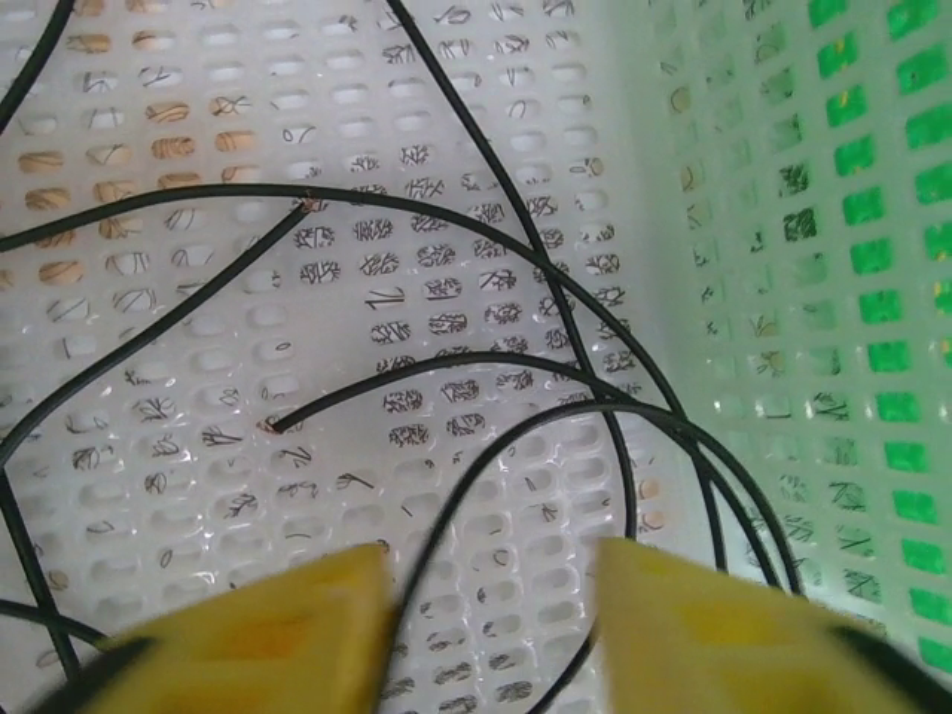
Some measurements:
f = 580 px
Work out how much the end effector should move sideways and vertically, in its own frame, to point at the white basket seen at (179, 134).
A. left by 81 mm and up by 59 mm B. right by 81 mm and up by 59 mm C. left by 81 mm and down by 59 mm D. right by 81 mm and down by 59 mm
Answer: A
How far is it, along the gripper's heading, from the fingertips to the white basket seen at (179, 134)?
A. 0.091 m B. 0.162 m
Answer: A
